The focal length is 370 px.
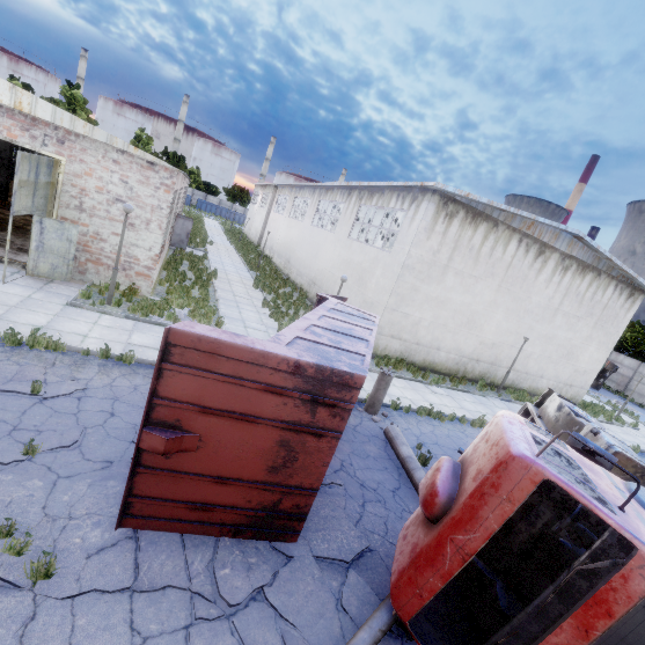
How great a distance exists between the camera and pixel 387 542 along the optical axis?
21.8 ft

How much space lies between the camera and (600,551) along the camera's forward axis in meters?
3.68

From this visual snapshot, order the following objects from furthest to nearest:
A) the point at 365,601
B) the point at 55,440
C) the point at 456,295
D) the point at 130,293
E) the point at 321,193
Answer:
the point at 321,193 → the point at 456,295 → the point at 130,293 → the point at 55,440 → the point at 365,601

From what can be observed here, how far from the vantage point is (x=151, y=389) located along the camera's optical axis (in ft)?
14.6

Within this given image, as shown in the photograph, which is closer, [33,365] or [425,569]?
[425,569]

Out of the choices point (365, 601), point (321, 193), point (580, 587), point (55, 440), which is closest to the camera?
point (580, 587)

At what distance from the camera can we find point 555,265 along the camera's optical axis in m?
19.4

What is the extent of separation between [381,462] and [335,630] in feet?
15.3

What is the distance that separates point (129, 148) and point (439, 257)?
1307 centimetres

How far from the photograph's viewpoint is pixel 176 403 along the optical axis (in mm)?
4643

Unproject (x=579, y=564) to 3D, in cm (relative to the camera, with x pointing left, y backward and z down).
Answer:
(-270, -381, 255)

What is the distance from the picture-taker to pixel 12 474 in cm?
524

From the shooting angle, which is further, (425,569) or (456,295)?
(456,295)

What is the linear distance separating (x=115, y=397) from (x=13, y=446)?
7.21ft

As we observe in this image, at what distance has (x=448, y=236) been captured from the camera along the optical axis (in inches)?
666

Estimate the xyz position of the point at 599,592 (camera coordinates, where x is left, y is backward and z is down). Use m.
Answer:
(-2.73, -3.56, 2.66)

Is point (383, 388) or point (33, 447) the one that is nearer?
point (33, 447)

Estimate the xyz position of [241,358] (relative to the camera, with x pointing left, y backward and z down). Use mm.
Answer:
(1020, -4650, 461)

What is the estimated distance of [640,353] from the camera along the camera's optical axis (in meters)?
40.4

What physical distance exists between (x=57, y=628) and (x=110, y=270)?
42.1 feet

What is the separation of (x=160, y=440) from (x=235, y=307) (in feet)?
45.2

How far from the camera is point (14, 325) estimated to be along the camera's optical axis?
365 inches

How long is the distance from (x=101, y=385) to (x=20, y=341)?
2284 millimetres
